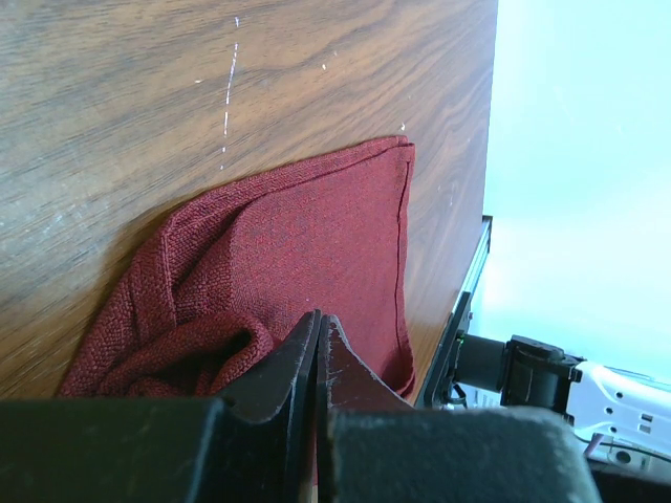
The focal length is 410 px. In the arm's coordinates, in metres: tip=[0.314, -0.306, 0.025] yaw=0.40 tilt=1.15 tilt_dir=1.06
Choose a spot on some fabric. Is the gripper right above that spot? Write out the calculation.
Fabric: pixel (291, 240)
Spot straight below the gripper: (275, 311)
Offset right in the picture ≈ 0.012 m
Offset up in the picture ≈ 0.025 m
Picture right, in the arm's axes = (cos(yaw), sin(yaw)) = (cos(0.40), sin(0.40)) = (0.921, 0.389)
Picture up, in the arm's axes = (-sin(yaw), cos(yaw)) = (-0.389, 0.921)
Move = offset right × picture right + offset up × picture up = 0.012 × (0.921, 0.389) + 0.025 × (-0.389, 0.921) = (0.001, 0.028) m
New position = tip + move = (0.314, -0.306) + (0.001, 0.028) = (0.315, -0.278) m
Distance to move = √(0.001² + 0.028²) = 0.028 m
Lined up (within 0.02 m)? 0.028 ≥ 0.02, so no
